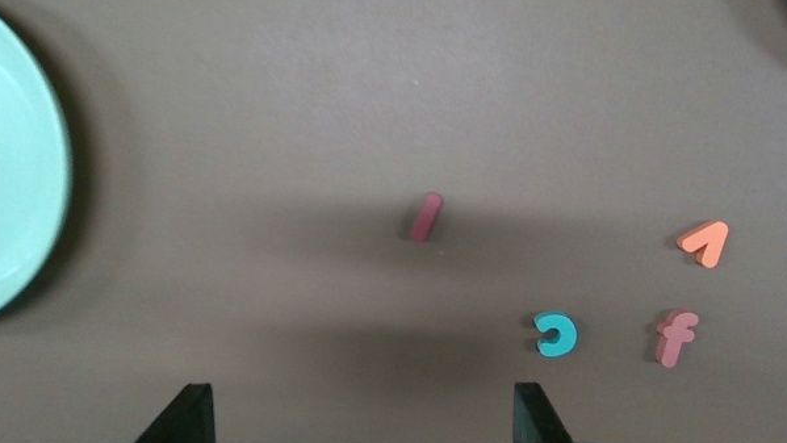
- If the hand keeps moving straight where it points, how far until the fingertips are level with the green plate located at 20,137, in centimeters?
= 12.3
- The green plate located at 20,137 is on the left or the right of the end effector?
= left
